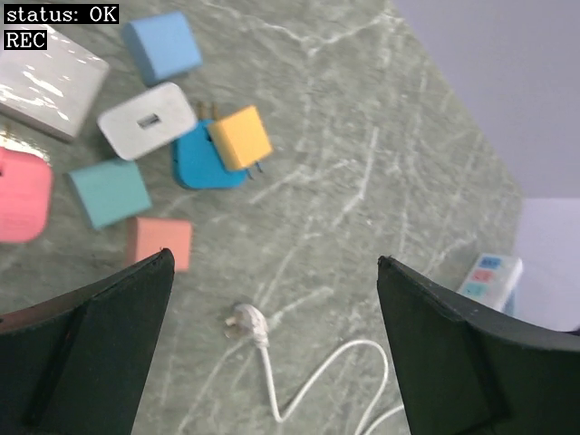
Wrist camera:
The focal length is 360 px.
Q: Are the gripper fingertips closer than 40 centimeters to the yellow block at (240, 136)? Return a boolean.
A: true
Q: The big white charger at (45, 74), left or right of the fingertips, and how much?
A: left by 14.1 centimeters
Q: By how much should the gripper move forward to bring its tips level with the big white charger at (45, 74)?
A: around 11.8 centimeters
